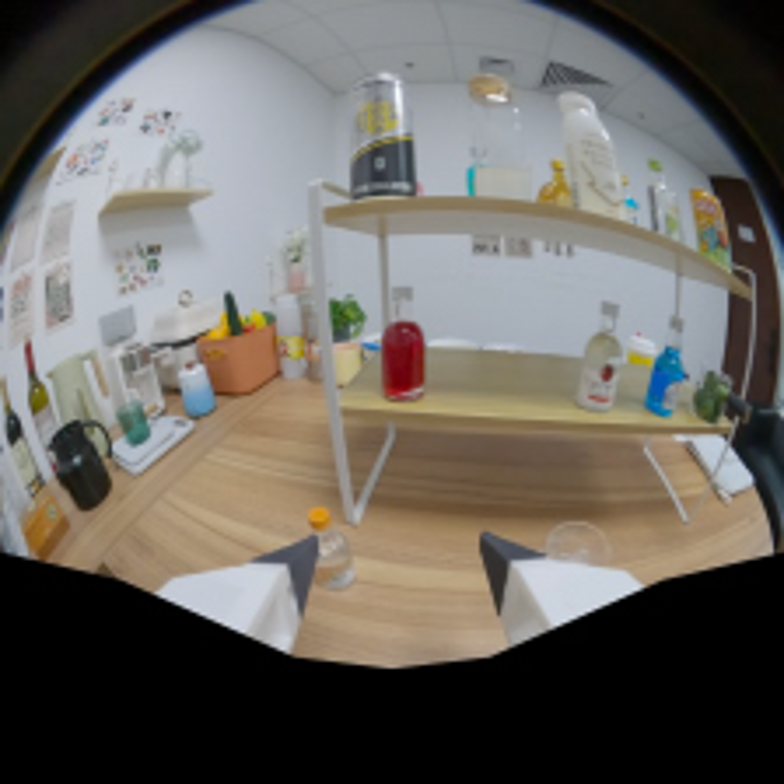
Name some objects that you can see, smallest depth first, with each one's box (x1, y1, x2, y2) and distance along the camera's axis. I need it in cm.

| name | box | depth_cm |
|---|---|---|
| white bottle | [574, 301, 623, 413] | 21.2 |
| clear glass bowl | [546, 522, 612, 567] | 22.1 |
| clear bottle with orange cap | [308, 508, 357, 588] | 23.6 |
| red liquid bottle | [382, 287, 424, 402] | 25.1 |
| two-tier wooden shelf | [312, 182, 756, 525] | 29.2 |
| blue and white bottle | [178, 364, 217, 416] | 57.8 |
| orange storage basket | [196, 326, 280, 396] | 65.1 |
| white bottle | [276, 294, 308, 378] | 71.1 |

